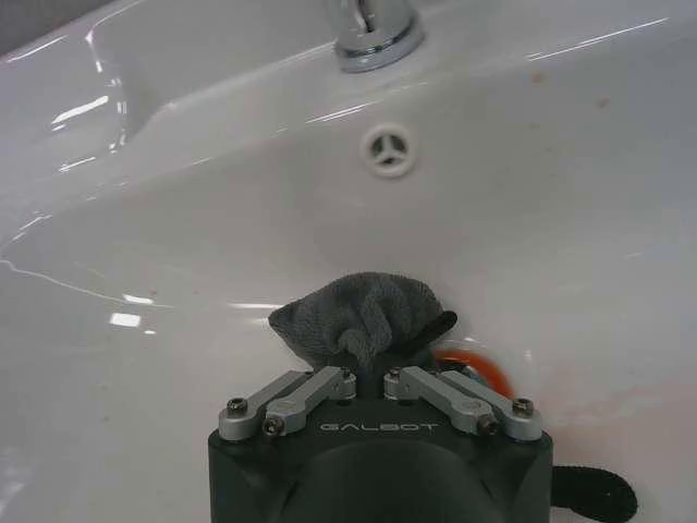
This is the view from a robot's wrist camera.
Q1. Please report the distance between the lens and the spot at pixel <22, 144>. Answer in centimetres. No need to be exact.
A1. Looks like 34 cm.

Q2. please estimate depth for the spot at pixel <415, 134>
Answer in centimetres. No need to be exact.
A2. Around 21 cm.

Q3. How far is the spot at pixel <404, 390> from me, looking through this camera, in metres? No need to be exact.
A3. Somewhere near 0.15 m.

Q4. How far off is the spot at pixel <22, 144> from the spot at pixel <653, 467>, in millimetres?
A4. About 461 mm, straight-line.

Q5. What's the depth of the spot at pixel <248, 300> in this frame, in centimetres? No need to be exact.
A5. Somewhere near 28 cm.

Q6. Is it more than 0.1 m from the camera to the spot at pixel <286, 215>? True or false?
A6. True

